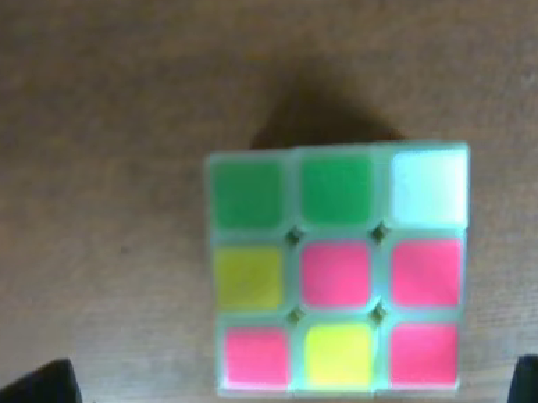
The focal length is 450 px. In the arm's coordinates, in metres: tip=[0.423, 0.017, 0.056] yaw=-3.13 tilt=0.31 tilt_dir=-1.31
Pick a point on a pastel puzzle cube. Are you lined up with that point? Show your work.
Pastel puzzle cube: at (341, 218)
Going straight down, the gripper lands at: (300, 366)
Error right in the picture ≈ 0.008 m
Error up in the picture ≈ 0.034 m
Picture right, in the arm's axes = (cos(yaw), sin(yaw)) = (cos(-3.13), sin(-3.13)) = (-1.000, -0.012)
Picture up, in the arm's axes = (-sin(yaw), cos(yaw)) = (0.012, -1.000)
Move = error right * picture right + error up * picture up = 0.008 * (-1.000, -0.012) + 0.034 * (0.012, -1.000) = (-0.008, -0.034) m
Goal = tip + move = (0.423, 0.017) + (-0.008, -0.034) = (0.415, -0.017) m
Length of the move = sqrt((-0.008)^2 + (-0.034)^2) = 0.035 m
Lined up (within 0.02 m)? 0.035 >= 0.02, so no
